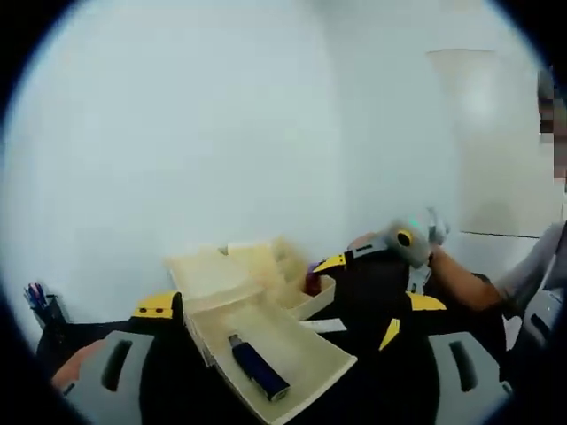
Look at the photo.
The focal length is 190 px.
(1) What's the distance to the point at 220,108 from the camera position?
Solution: ~41.7 cm
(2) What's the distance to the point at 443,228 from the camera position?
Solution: ~17.6 cm
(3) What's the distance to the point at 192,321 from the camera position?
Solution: ~20.2 cm
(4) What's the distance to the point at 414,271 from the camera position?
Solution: ~21.3 cm
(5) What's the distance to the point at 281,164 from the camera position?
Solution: ~57.8 cm
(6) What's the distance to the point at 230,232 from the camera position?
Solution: ~47.6 cm
